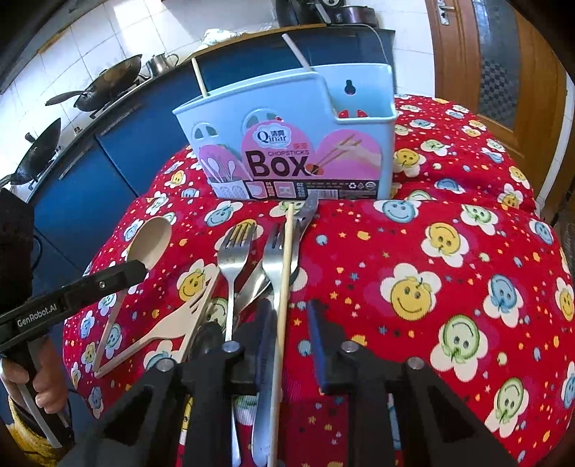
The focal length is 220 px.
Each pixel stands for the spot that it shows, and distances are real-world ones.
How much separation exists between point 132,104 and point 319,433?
0.79 metres

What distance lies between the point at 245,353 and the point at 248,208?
0.484ft

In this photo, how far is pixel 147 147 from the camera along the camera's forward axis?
1.766 ft

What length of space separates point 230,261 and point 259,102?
0.12 m

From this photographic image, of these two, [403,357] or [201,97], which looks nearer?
[403,357]

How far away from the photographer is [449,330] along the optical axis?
94mm

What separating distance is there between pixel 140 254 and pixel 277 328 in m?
0.12

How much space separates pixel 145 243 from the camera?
0.15 metres

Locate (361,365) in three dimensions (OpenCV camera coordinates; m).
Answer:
(0.025, 0.040, 0.066)

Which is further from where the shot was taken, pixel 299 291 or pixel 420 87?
pixel 420 87

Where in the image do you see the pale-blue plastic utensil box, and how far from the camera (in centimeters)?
[288,144], 15.4 centimeters

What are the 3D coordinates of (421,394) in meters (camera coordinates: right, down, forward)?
(0.042, 0.046, 0.049)

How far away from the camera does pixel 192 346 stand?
0.12m

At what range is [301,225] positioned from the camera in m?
0.16

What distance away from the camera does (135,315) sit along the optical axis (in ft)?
0.54

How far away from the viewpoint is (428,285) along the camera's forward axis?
0.11 metres

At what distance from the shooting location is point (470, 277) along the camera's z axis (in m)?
0.11

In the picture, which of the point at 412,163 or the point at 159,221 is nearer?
the point at 159,221
